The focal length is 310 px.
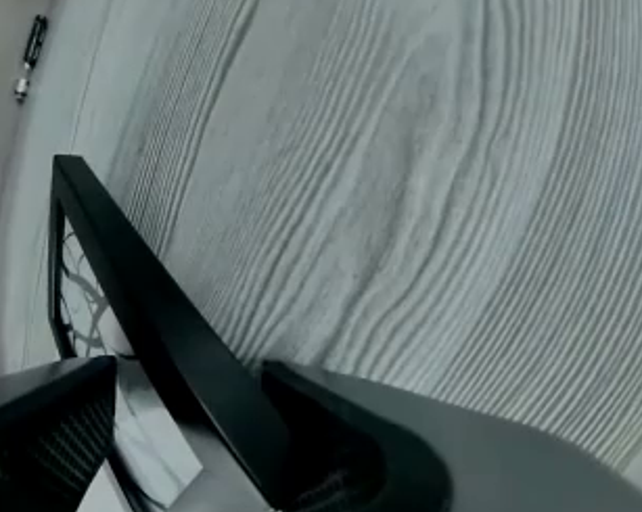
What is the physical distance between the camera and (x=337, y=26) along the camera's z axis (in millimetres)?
94

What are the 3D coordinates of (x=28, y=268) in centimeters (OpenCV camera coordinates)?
(-23.4, 1.8, 18.4)

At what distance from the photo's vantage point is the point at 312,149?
102 mm

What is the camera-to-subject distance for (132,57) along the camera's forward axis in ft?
0.42

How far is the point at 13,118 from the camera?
0.610ft

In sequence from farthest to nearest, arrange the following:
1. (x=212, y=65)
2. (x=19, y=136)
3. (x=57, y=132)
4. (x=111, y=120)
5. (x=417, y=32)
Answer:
1. (x=19, y=136)
2. (x=57, y=132)
3. (x=111, y=120)
4. (x=212, y=65)
5. (x=417, y=32)

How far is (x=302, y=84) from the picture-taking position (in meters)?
0.10

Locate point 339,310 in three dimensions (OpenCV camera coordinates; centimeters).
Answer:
(0.6, 1.7, 10.3)

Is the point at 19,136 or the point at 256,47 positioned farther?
the point at 19,136

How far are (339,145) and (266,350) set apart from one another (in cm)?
7.4

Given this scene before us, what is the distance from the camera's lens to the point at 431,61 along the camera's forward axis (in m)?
0.09

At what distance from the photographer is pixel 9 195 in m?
0.20

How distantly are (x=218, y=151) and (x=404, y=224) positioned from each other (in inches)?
2.85

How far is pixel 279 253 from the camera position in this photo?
108 mm

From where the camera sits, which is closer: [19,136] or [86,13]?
[86,13]

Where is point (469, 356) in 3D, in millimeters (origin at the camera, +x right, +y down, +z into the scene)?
(42, 27, 91)

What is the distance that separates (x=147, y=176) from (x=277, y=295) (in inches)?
3.31

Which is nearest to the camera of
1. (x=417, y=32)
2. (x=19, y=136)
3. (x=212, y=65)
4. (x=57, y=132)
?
(x=417, y=32)

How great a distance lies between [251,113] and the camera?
0.354ft

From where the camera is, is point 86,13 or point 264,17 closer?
point 264,17

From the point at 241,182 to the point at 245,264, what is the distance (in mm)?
30

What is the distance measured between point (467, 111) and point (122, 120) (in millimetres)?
155

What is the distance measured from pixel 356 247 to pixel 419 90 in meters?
0.05
